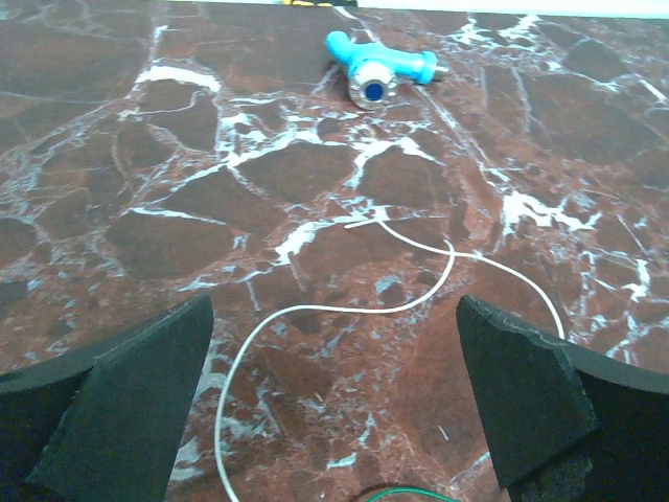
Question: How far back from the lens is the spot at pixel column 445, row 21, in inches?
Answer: 17.9 inches, roughly.

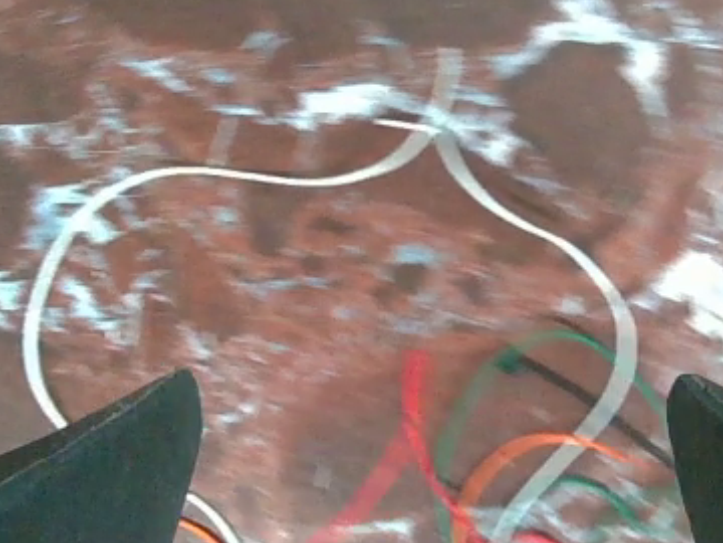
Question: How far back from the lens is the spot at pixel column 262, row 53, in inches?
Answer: 10.9 inches, roughly.

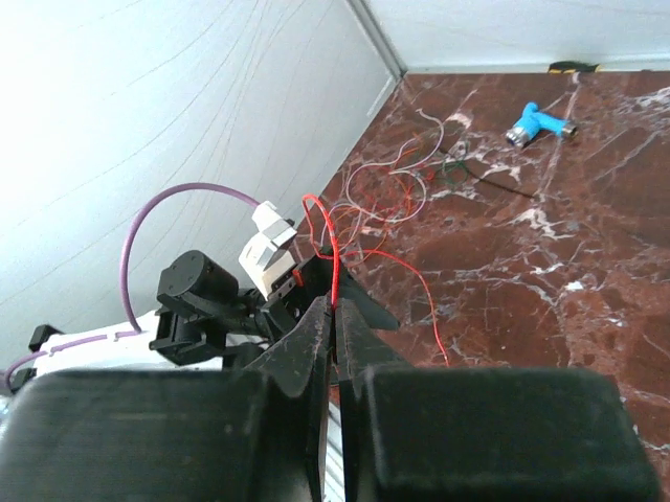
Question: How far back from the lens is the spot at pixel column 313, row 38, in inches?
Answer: 34.4 inches, roughly.

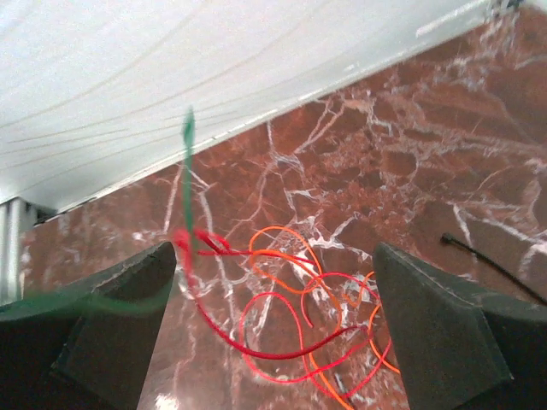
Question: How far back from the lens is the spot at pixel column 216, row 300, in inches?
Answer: 12.3 inches, roughly.

